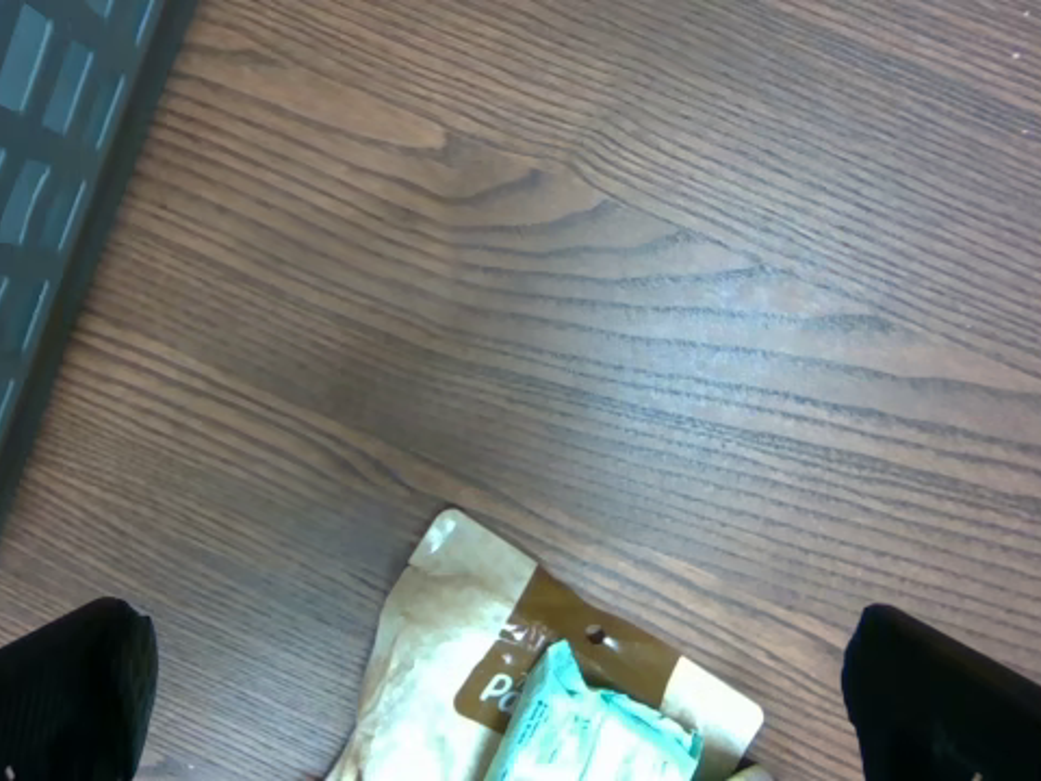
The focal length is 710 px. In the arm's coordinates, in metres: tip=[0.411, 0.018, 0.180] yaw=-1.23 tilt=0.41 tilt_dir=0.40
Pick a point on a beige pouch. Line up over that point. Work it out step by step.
Beige pouch: at (476, 608)
Where the gripper would land: (492, 456)
Gap right in the picture ≈ -0.006 m
Gap up in the picture ≈ -0.056 m
Picture right, in the arm's axes = (cos(yaw), sin(yaw)) = (cos(-1.23), sin(-1.23)) = (0.334, -0.942)
Picture up, in the arm's axes = (-sin(yaw), cos(yaw)) = (0.942, 0.334)
Move = gap right · picture right + gap up · picture up = -0.006 · (0.334, -0.942) + (-0.056) · (0.942, 0.334) = (-0.055, -0.013) m
New position = tip + move = (0.411, 0.018) + (-0.055, -0.013) = (0.356, 0.005) m
Length of the move = √((-0.055)² + (-0.013)²) = 0.057 m
Lined up already (within 0.02 m)? 0.057 ≥ 0.02, so no
